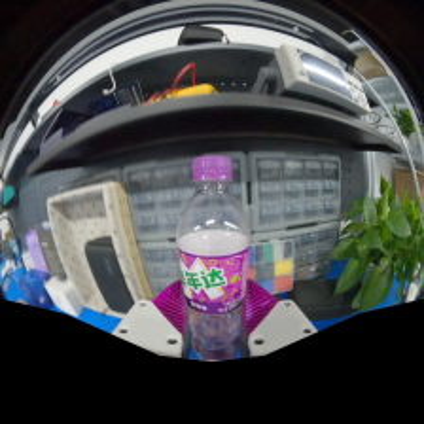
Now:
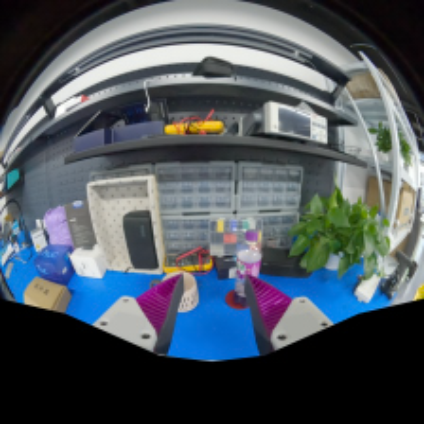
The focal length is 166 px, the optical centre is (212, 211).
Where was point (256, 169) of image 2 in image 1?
[278, 162]
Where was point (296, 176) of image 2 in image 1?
[333, 171]
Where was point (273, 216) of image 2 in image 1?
[307, 233]
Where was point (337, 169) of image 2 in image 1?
[367, 162]
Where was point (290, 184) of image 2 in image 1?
[327, 183]
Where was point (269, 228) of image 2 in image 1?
[302, 251]
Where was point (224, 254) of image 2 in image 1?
hidden
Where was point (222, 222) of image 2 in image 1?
hidden
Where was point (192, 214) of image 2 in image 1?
hidden
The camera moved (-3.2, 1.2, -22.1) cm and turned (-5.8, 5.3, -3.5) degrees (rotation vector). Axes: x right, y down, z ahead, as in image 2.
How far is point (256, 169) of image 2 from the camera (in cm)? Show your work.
In image 1: (278, 162)
Lens distortion: too large to triangulate
Depth ≈ 56.4 cm
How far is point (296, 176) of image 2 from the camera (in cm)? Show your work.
In image 1: (333, 171)
Lens distortion: too large to triangulate
Depth ≈ 58.6 cm
